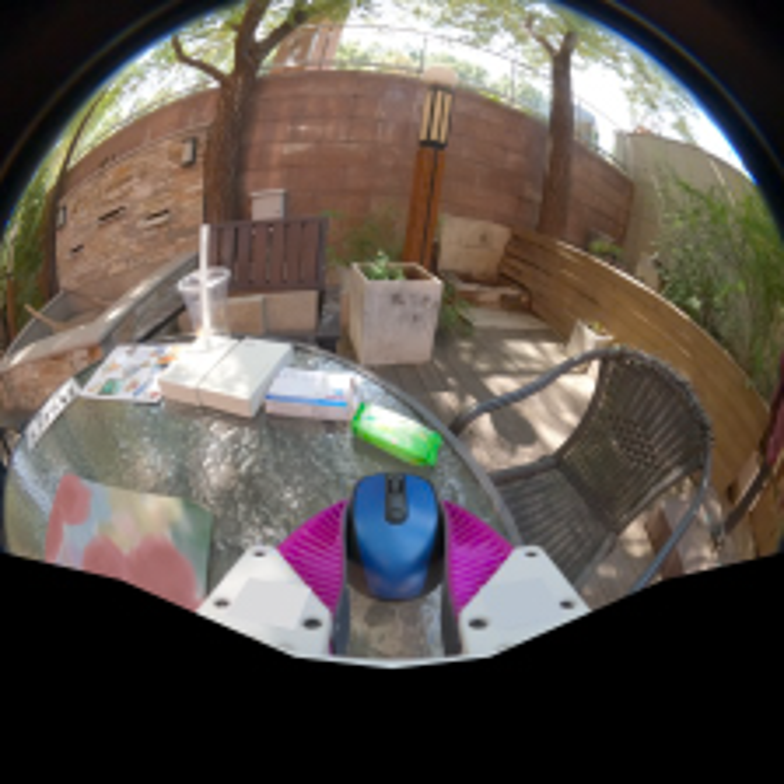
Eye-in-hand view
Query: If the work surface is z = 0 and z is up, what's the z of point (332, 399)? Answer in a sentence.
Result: Its height is 1.8 cm.
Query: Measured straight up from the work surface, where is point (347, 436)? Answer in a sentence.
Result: It's 0.0 cm up.
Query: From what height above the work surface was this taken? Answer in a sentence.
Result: The camera is at 23.5 cm.
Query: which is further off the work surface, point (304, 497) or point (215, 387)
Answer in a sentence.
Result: Point (215, 387) is higher.
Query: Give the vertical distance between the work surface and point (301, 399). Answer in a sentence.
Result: It's 1.7 cm up.
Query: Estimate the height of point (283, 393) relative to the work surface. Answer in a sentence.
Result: Its height is 1.8 cm.
